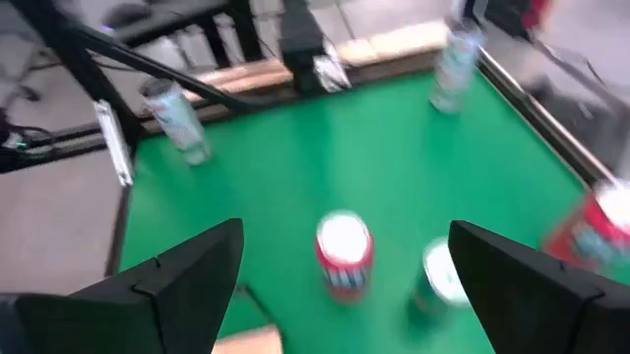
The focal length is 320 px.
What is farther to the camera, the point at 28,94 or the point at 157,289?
the point at 28,94

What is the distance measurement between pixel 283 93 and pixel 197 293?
25.31 inches

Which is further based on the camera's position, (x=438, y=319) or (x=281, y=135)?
(x=281, y=135)

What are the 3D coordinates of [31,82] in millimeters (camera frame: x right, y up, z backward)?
(-2139, 726, -2358)

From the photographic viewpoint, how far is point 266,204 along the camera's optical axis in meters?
0.522

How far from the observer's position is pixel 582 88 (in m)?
1.961

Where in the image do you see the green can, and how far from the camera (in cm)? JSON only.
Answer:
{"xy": [444, 280], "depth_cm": 28.7}

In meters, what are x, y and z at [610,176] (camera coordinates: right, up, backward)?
(0.428, 0.004, -0.458)

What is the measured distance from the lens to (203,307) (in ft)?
0.254

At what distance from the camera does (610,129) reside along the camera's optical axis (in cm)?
90.0

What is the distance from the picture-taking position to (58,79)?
234.8 centimetres

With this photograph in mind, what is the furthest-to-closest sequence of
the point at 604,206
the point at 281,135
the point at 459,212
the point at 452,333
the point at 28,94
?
the point at 28,94, the point at 281,135, the point at 459,212, the point at 452,333, the point at 604,206

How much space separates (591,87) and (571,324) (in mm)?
2593

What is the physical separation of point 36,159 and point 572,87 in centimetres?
260.6

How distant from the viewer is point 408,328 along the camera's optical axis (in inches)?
15.15

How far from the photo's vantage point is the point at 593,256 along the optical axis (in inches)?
14.16

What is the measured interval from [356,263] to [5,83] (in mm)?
3171

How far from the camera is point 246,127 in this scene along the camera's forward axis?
25.34 inches
